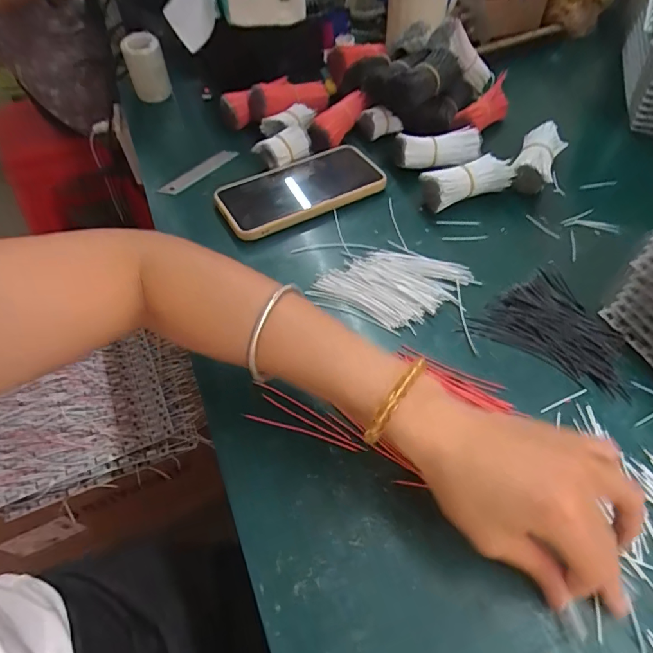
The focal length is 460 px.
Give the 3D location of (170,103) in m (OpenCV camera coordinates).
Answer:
(-0.204, -0.291, 0.595)

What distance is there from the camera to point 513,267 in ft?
1.33

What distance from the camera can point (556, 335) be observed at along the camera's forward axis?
356mm

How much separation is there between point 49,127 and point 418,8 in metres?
1.09

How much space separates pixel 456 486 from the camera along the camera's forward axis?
0.23 m

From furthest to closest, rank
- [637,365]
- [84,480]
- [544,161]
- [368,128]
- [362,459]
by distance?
[84,480] > [368,128] > [544,161] > [637,365] > [362,459]

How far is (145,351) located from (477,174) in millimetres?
529

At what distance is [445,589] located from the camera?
0.26 meters

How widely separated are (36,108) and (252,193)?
3.587ft

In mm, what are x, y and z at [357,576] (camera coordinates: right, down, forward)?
(18, 144, 261)

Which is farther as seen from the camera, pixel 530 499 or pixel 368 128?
pixel 368 128

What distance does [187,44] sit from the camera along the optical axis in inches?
23.87

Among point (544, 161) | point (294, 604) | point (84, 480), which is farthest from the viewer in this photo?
point (84, 480)

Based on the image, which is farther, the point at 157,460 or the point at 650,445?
the point at 157,460

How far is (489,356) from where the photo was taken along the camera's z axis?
1.162ft

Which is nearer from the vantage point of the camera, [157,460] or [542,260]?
[542,260]

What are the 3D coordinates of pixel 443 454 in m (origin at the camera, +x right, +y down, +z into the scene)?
(0.061, 0.067, 0.239)

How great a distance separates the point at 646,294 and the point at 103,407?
2.084 feet

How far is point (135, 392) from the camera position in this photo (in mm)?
649

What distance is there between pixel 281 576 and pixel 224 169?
1.313ft

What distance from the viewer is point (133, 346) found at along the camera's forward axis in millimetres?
697

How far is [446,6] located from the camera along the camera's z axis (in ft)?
1.88

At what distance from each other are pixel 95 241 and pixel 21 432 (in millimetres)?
434
